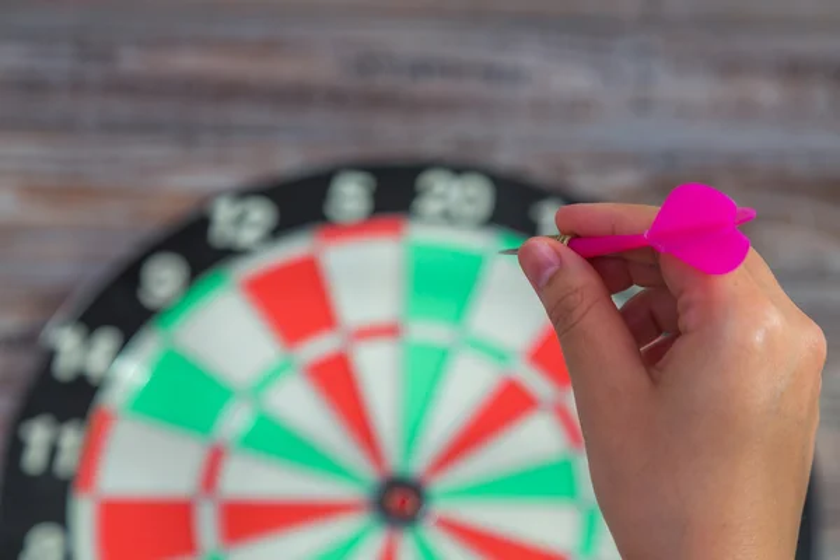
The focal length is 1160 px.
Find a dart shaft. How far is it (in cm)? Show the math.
Pixel: (606, 244)
Opposite edges: (569, 247), (647, 241)
Size in pixels = sqrt((647 - 569)**2 + (247 - 241)**2) = 78 px
Real size ~ 2.6 cm
Depth = focal length * real size / size in pixels = 1160 * 2.6 / 78 = 38.7 cm
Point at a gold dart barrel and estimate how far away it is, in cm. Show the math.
Pixel: (548, 237)
Opposite edges: (499, 254), (574, 235)
Size in pixels = sqrt((574 - 499)**2 + (254 - 235)**2) = 77 px
Real size ~ 2.7 cm
Depth = focal length * real size / size in pixels = 1160 * 2.7 / 77 = 40.7 cm
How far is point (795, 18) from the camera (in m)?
0.576
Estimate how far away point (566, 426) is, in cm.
53.7
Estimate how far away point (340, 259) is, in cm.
54.7
